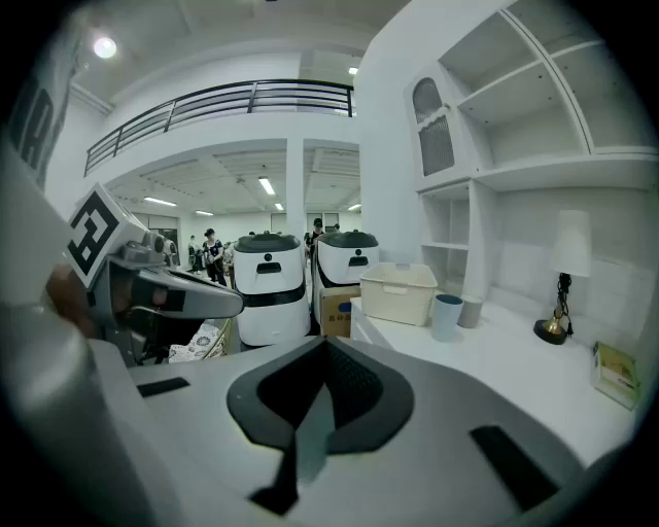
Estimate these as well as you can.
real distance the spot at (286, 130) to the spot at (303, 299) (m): 2.12
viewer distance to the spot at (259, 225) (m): 4.83
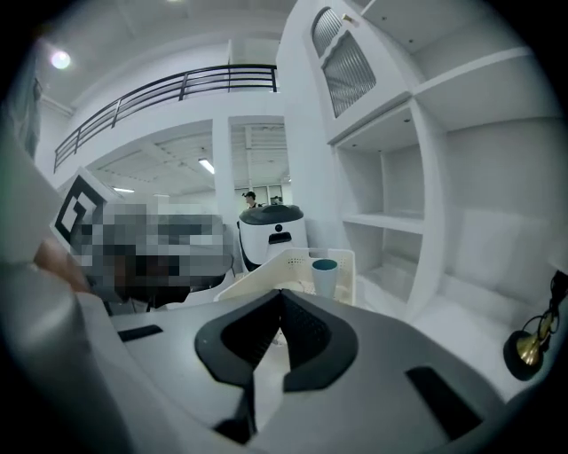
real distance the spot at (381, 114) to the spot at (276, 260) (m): 0.49
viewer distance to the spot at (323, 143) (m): 0.86
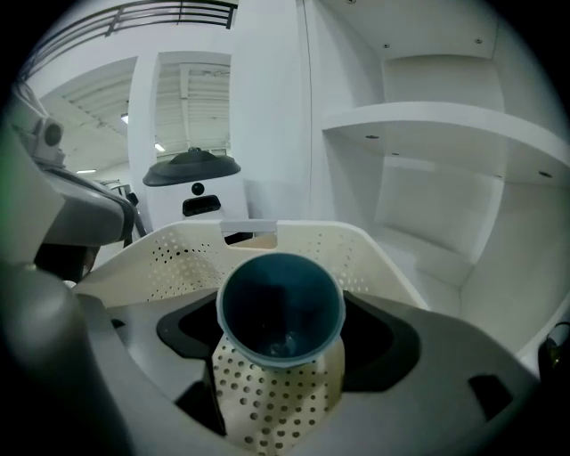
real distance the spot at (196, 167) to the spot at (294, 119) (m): 0.45
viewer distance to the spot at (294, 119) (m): 0.46
